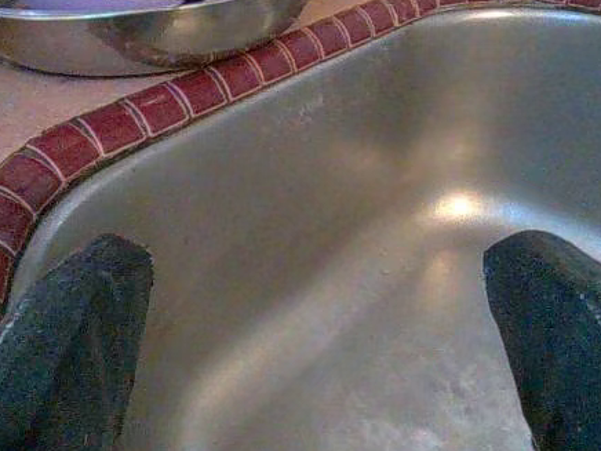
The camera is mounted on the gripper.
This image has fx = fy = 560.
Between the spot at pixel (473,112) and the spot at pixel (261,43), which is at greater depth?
spot at pixel (473,112)
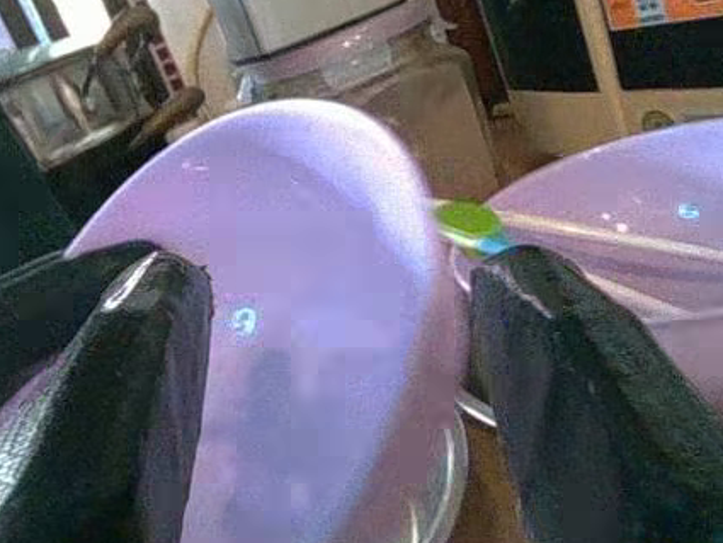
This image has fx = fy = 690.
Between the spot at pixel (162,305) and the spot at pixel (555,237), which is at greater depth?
spot at pixel (555,237)
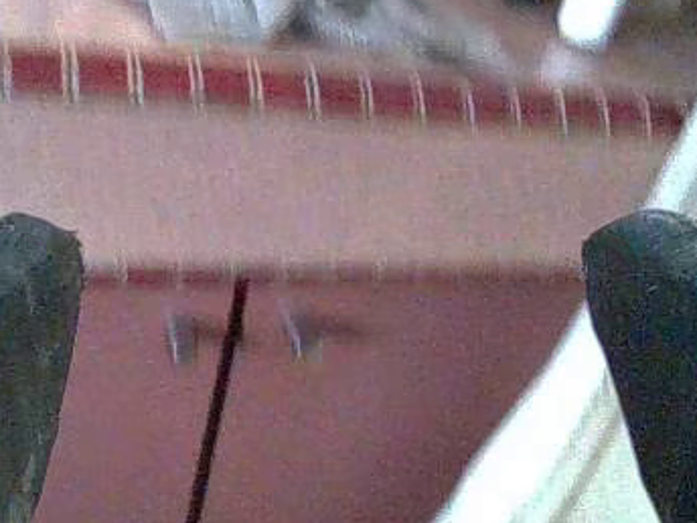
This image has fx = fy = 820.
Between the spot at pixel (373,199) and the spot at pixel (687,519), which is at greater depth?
spot at pixel (373,199)
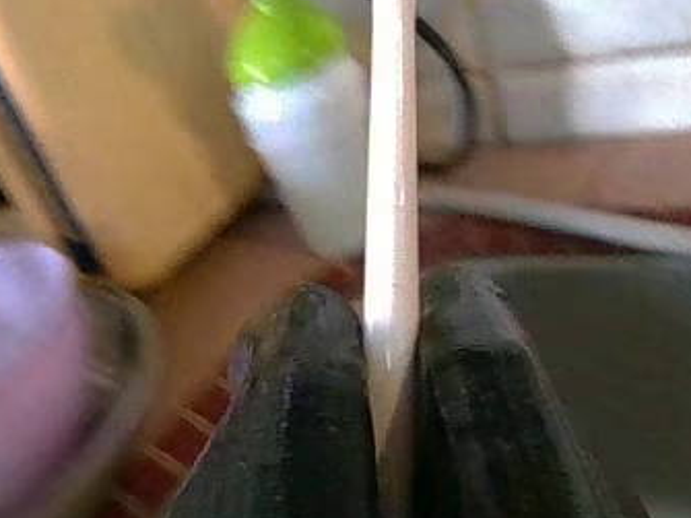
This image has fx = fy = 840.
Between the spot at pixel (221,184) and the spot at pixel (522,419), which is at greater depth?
spot at pixel (221,184)
